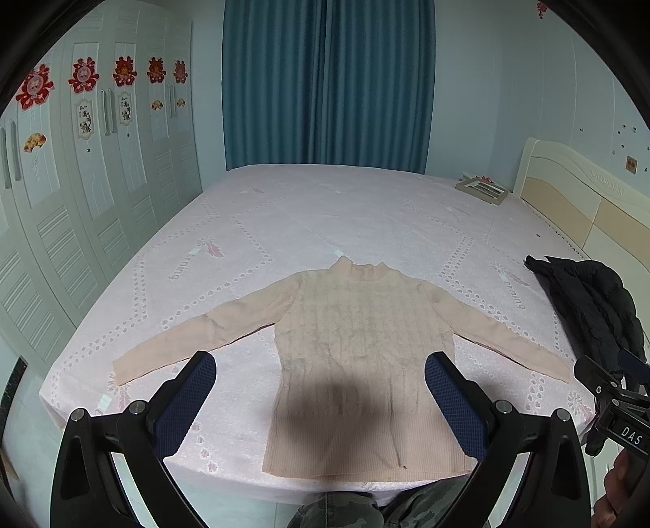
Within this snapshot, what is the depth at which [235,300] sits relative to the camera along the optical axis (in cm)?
53.4

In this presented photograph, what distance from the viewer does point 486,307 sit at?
1.738 feet

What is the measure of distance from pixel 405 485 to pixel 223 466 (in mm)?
254

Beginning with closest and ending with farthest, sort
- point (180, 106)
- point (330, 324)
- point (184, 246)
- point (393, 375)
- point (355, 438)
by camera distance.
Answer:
point (355, 438), point (393, 375), point (330, 324), point (184, 246), point (180, 106)

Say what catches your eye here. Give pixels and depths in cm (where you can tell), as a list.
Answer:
- black padded jacket (592, 308)
- pink bed (325, 211): 90.3 cm
- small beige knit sweater (361, 349): 43.1 cm

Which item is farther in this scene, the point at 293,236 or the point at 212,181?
the point at 212,181

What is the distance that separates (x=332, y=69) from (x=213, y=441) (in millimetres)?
2236

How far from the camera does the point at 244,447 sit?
0.954 ft

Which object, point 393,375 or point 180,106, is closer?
point 393,375

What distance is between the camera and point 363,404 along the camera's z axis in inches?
13.84

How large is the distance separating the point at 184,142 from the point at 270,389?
7.405 ft

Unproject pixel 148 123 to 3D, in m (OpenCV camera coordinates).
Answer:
(-1.234, -1.129, 1.204)

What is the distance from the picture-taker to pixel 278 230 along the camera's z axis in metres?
0.785

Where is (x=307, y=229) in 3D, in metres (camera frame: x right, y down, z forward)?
(-0.044, -0.167, 0.795)

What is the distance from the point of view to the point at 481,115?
60.33 inches

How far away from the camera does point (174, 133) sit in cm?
153.8

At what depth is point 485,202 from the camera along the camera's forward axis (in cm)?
117.4

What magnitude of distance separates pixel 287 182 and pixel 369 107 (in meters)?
1.174
